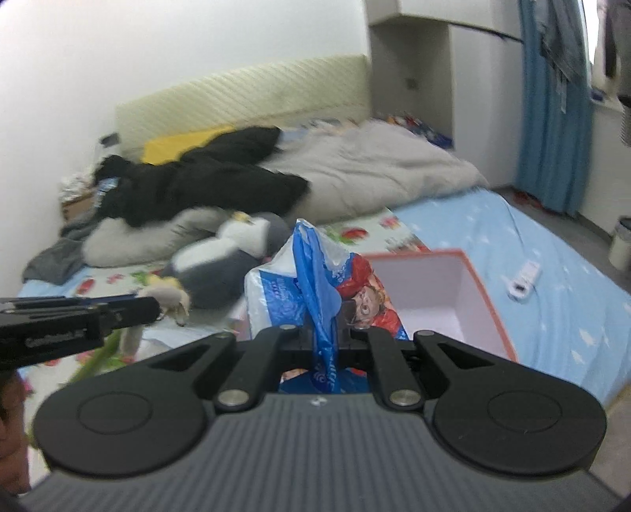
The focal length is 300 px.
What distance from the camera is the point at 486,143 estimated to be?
5.810 ft

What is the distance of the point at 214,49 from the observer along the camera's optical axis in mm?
1574

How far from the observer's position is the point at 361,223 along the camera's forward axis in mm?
751

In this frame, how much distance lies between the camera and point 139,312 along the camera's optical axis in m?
0.15

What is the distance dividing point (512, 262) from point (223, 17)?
2132 mm

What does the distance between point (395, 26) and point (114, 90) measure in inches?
80.65

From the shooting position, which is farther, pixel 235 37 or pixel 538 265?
pixel 235 37

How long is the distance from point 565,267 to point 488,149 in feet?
5.44

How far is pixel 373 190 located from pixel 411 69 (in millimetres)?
1641

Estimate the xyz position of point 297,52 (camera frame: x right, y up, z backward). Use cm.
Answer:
(-15.8, 132.0, -170.0)

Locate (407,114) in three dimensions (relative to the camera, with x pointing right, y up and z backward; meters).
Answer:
(0.663, 0.981, -1.988)

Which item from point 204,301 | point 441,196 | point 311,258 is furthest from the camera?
point 441,196

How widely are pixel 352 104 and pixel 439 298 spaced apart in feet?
5.82

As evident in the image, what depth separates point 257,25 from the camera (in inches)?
61.06

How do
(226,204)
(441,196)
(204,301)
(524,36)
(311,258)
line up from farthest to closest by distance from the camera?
1. (524,36)
2. (441,196)
3. (226,204)
4. (204,301)
5. (311,258)

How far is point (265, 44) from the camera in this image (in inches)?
64.19

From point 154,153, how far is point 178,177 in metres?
1.16

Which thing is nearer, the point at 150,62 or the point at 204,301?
the point at 204,301

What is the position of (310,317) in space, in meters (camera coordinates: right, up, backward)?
(-0.004, -0.034, -0.133)

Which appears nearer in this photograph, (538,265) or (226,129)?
(538,265)

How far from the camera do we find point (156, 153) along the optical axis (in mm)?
1613

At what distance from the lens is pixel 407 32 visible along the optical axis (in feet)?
5.39

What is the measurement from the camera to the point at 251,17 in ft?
4.96
